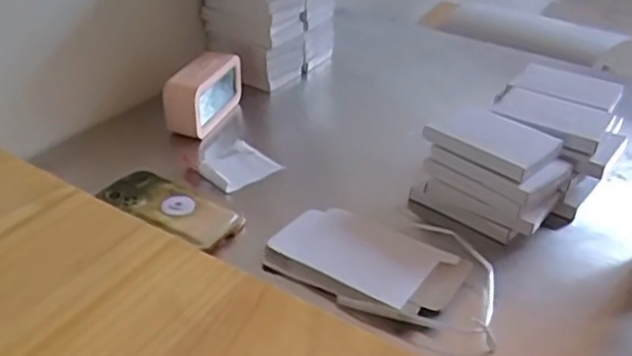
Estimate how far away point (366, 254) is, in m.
0.639
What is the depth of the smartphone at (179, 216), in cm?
70.9
